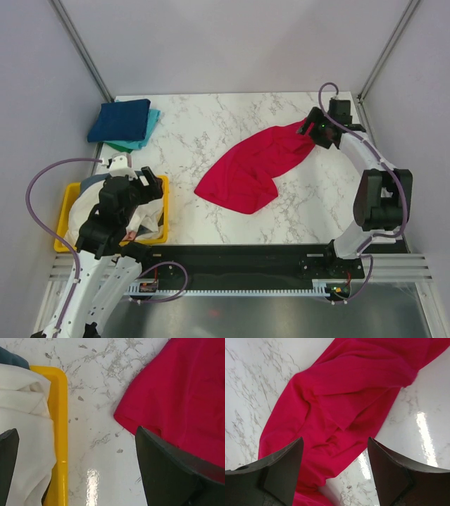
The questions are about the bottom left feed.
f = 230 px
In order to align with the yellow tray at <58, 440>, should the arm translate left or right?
left

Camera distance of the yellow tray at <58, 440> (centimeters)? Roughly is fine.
29 cm

